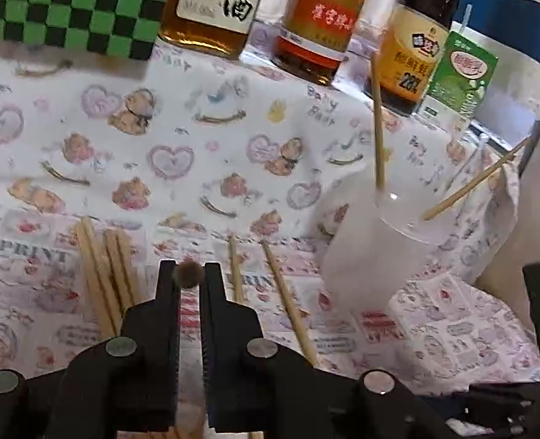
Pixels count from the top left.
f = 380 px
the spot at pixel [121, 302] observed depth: 234mm.
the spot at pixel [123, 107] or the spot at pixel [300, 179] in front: The spot at pixel [123, 107].
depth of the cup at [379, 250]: 295mm.
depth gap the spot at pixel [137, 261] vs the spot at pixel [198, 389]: 64mm.
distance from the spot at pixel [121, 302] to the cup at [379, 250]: 195mm.
